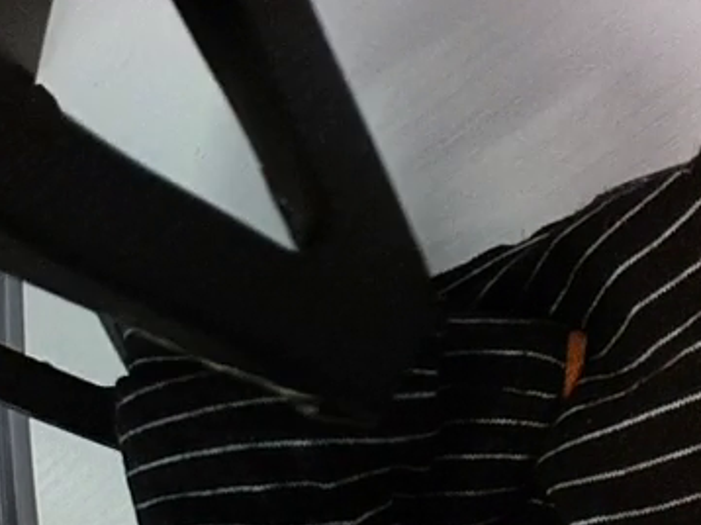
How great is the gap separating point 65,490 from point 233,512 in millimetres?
141

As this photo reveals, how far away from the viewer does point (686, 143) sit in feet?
0.320

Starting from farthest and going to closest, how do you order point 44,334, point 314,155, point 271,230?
point 44,334, point 271,230, point 314,155

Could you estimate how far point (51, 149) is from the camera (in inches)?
1.74

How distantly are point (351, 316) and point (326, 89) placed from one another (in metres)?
0.022

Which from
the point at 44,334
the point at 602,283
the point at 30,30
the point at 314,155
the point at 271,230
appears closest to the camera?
the point at 314,155

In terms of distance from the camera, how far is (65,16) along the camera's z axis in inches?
11.89

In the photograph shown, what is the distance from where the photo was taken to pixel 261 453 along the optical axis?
76 mm

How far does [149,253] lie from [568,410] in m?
0.056

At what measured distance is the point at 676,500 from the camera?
6.4 centimetres

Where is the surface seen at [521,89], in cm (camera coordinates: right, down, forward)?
(3.2, -3.2, 12.0)

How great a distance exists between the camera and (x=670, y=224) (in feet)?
0.252

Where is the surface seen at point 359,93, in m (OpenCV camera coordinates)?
(0.002, -0.038, 0.149)

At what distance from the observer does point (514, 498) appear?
83 millimetres

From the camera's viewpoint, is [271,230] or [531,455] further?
[271,230]

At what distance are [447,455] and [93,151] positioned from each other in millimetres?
59

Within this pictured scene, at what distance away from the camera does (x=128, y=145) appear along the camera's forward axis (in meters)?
0.214

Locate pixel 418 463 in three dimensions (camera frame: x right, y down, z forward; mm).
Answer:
(9, 25, 82)

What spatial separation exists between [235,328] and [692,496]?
5.1cm

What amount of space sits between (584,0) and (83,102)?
204 mm

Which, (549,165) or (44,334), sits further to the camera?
(44,334)

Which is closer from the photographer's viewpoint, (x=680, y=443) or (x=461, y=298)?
(x=680, y=443)

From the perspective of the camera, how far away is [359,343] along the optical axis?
61mm
